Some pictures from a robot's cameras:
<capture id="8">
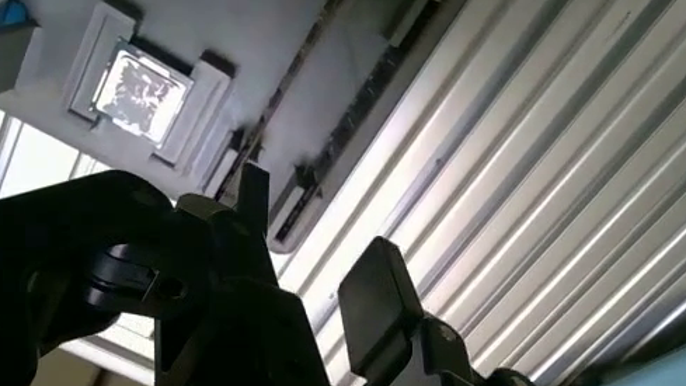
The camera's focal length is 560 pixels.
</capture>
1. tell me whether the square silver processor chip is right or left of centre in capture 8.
Left.
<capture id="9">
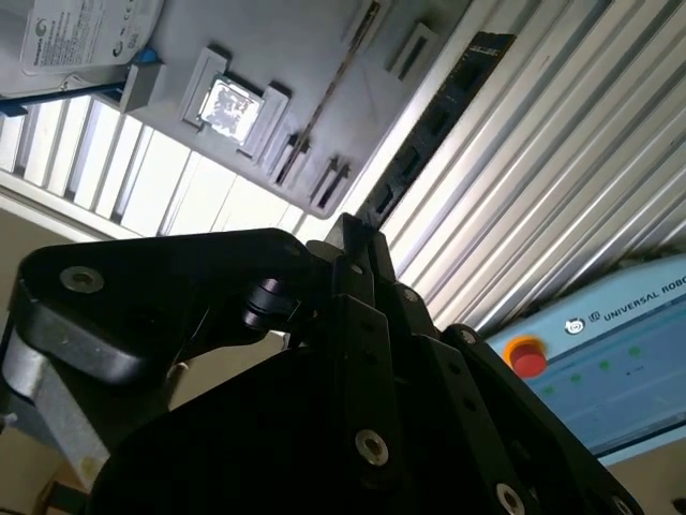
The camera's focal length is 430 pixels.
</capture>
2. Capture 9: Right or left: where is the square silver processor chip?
Left.
